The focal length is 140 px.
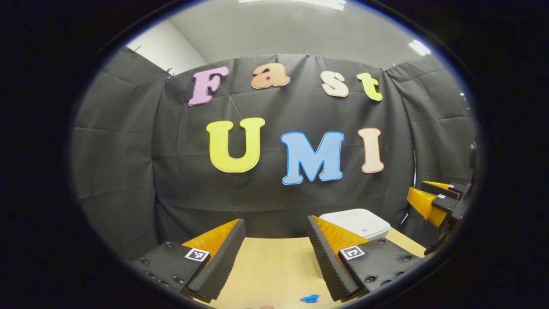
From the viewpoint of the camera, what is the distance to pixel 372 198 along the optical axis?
2.525 feet

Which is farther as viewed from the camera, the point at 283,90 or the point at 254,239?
the point at 283,90

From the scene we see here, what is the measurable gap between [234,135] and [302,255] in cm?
87.8

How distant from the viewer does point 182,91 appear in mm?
808

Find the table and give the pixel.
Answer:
(275, 266)

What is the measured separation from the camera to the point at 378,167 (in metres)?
0.783

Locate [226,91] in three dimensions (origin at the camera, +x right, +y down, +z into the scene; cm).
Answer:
(-33.0, -53.2, 82.1)

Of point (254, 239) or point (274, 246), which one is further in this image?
point (254, 239)

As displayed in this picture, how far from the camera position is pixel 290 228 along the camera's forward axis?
2.530ft

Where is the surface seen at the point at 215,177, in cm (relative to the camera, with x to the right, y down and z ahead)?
(-35.8, 14.0, 77.9)

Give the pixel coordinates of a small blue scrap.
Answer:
(309, 298)

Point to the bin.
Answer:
(358, 222)

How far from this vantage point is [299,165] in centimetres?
79.5

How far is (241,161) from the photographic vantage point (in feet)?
2.562

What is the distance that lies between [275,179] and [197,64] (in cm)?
179.4

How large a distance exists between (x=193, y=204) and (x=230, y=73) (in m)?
1.119

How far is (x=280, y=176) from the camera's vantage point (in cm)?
78.9

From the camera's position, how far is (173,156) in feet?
2.542

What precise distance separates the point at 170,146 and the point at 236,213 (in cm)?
69.7
